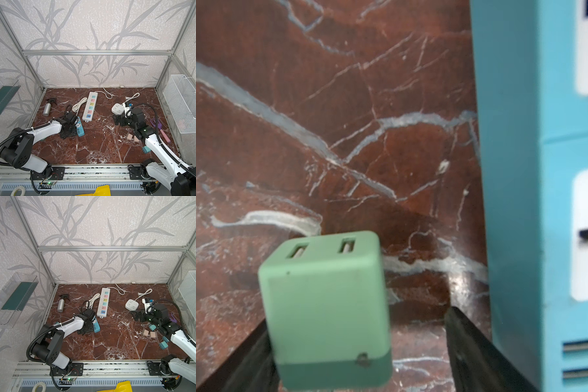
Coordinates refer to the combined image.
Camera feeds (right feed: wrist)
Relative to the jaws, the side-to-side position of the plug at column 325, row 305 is 1.2 cm left.
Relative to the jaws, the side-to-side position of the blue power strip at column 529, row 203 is 4.4 cm right.
